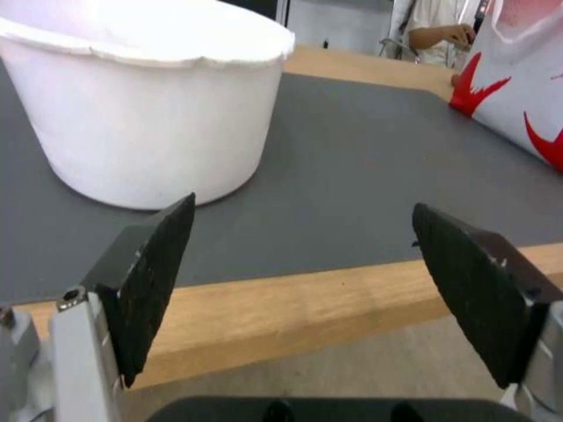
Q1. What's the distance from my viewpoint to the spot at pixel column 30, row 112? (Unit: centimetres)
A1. 19.0

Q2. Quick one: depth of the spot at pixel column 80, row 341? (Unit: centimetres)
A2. 6.5

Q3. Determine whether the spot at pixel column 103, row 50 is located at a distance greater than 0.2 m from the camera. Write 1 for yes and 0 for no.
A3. 0

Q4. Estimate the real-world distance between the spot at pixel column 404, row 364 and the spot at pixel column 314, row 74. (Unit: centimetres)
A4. 88.2

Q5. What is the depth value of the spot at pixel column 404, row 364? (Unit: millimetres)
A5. 1047

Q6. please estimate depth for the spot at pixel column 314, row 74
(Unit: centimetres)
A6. 57.7

